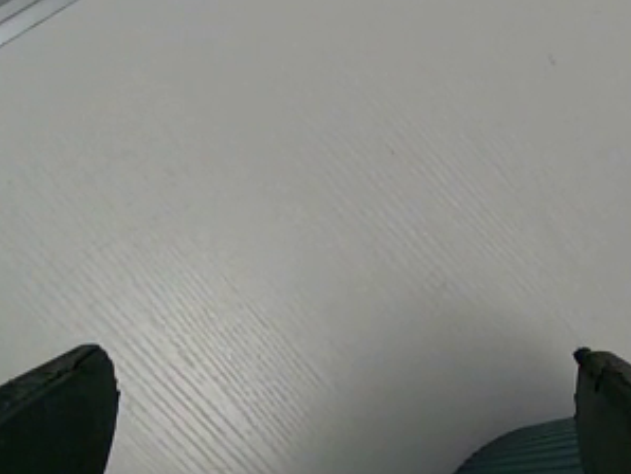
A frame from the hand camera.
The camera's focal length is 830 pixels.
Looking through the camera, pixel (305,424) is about 15.1 in away.
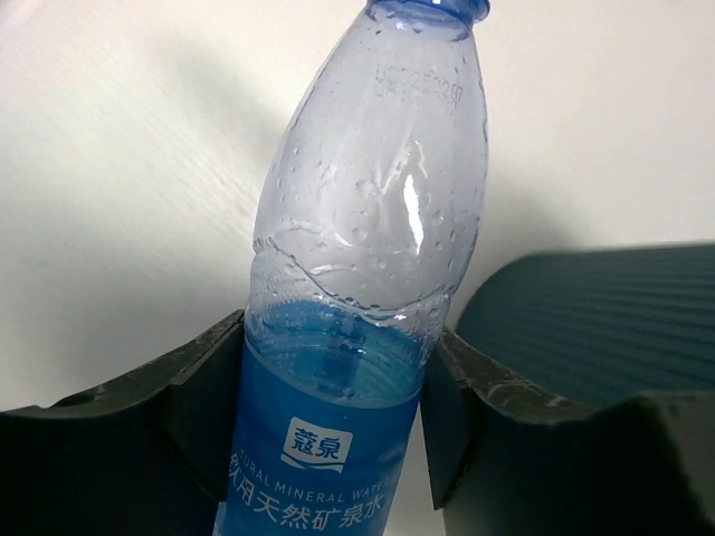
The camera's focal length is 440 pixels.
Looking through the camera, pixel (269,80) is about 9.7 in away.
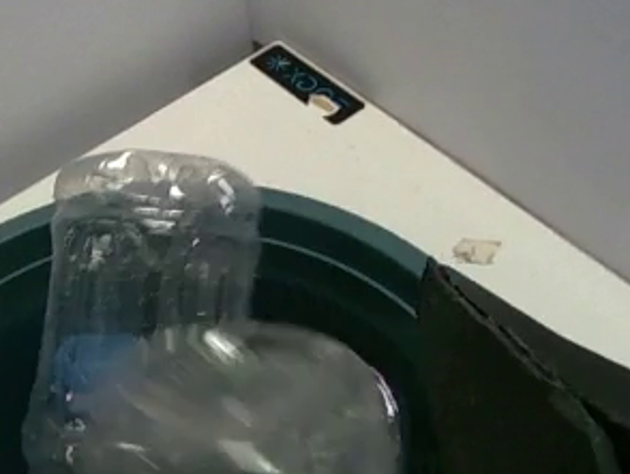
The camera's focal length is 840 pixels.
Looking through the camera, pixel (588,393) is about 3.6 in away.
